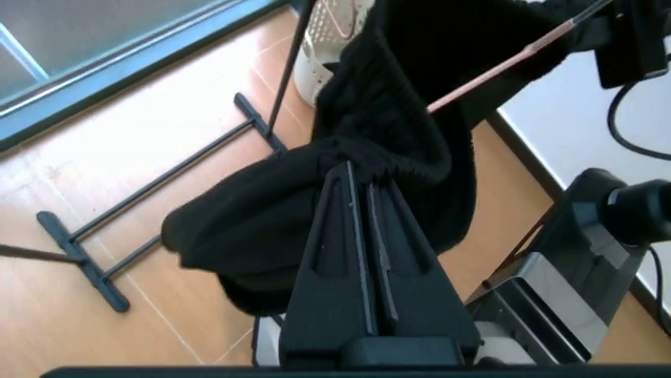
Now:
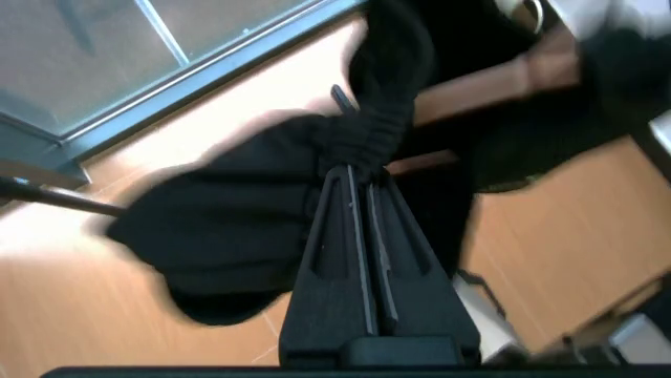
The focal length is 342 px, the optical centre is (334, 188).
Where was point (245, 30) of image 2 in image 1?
[127, 41]
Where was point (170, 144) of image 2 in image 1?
[38, 170]
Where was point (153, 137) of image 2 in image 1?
[12, 163]
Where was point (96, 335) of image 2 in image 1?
out of view
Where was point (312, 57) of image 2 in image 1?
[206, 69]
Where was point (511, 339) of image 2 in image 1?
hidden
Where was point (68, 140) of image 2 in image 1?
out of view
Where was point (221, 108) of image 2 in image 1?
[104, 126]
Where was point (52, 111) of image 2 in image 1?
out of view
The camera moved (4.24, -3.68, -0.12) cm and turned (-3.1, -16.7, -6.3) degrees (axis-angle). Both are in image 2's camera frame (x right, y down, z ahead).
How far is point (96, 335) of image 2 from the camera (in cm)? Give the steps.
In image 1: out of view, so can't triangulate
Depth ~ 115.3 cm
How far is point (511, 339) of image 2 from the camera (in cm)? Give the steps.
In image 1: hidden, so can't triangulate
Depth ~ 97.9 cm
